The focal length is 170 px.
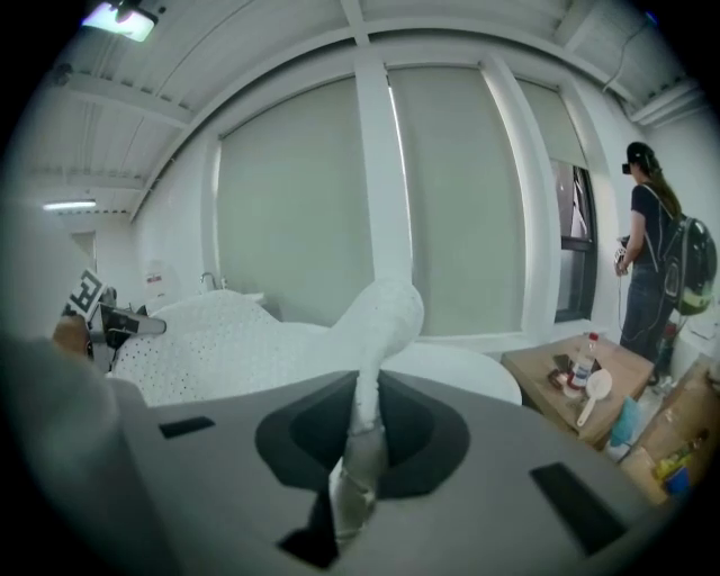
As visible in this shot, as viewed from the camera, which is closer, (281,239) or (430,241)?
(430,241)

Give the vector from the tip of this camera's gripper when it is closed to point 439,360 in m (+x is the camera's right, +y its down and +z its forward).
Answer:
(0.387, 0.331, 0.694)

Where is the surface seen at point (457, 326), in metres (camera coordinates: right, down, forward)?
(0.620, 0.274, 1.058)

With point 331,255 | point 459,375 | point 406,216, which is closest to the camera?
point 459,375

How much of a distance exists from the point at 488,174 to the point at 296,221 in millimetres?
1366

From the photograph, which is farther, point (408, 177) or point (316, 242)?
point (316, 242)

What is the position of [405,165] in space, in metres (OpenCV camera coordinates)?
(0.253, -0.771, 0.938)

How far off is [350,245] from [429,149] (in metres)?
0.837

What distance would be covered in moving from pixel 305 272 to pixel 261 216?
0.629 meters

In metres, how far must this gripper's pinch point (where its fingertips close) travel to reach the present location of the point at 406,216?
0.913

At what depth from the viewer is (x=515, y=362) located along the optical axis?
55.0 centimetres

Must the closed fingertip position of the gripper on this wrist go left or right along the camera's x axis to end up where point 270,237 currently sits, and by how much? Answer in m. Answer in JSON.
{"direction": "left", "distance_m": 0.750}

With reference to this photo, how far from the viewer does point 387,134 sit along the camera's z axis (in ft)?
2.665

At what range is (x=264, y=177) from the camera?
45.13 inches

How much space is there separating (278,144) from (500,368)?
208.4cm

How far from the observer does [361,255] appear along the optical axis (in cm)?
109.3

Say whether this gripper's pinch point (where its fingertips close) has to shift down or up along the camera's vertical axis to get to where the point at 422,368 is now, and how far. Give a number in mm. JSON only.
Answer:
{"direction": "down", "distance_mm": 375}

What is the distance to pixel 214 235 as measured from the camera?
1344mm

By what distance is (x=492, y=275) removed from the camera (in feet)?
3.133

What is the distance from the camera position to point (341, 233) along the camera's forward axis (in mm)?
1097

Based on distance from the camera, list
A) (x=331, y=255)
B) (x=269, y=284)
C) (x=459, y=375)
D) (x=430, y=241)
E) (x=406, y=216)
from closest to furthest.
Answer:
(x=459, y=375)
(x=406, y=216)
(x=430, y=241)
(x=331, y=255)
(x=269, y=284)

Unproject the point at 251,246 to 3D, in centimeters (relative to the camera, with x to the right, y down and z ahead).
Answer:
(-98.0, -33.9, 127.5)

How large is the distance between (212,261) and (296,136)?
1396 millimetres

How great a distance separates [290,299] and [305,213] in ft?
2.182

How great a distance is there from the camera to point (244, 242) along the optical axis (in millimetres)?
1285

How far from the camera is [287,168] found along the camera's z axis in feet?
3.594
